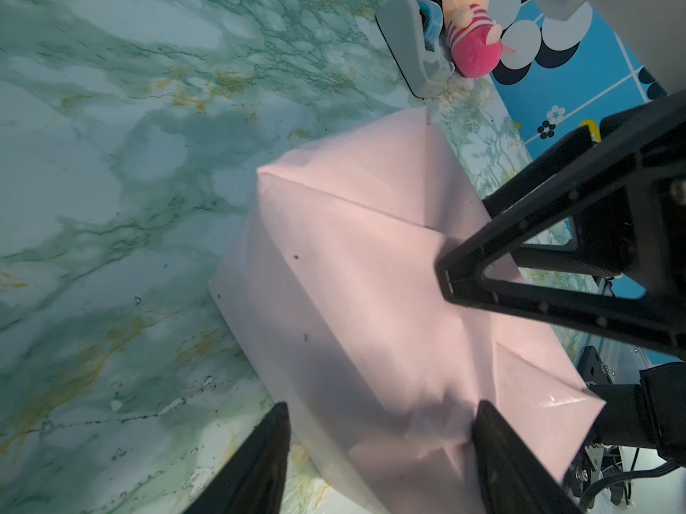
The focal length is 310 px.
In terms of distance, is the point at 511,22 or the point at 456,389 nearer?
the point at 456,389

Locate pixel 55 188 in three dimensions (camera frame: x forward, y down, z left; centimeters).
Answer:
(16.8, -3.2, 13.9)

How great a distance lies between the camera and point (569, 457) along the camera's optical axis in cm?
11.9

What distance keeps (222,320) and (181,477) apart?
0.229 feet

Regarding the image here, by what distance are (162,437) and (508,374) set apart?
0.161 meters

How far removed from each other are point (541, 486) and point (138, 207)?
20.8 cm

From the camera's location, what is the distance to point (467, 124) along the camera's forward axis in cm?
42.5

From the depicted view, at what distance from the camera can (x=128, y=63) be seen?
0.202 meters

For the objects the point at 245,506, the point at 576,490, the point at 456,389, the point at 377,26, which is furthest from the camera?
the point at 377,26

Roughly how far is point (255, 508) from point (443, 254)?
89mm

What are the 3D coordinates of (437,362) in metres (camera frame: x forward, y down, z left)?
(0.102, 0.033, -0.033)

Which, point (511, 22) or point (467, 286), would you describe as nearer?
point (467, 286)

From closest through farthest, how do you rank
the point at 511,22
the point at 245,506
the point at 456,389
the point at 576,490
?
1. the point at 245,506
2. the point at 456,389
3. the point at 576,490
4. the point at 511,22

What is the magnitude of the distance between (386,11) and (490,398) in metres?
0.418

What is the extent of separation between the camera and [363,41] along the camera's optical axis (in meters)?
0.346

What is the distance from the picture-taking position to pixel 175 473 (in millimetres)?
160

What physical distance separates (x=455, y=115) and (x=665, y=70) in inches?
14.36

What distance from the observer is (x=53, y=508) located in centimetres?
14.0

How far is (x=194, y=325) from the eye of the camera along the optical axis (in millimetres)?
181

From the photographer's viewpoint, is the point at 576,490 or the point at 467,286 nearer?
the point at 467,286

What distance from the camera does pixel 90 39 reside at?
0.195 meters

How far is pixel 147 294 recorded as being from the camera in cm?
17.4

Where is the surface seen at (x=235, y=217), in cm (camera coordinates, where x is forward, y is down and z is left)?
(20.9, -2.5, 6.9)
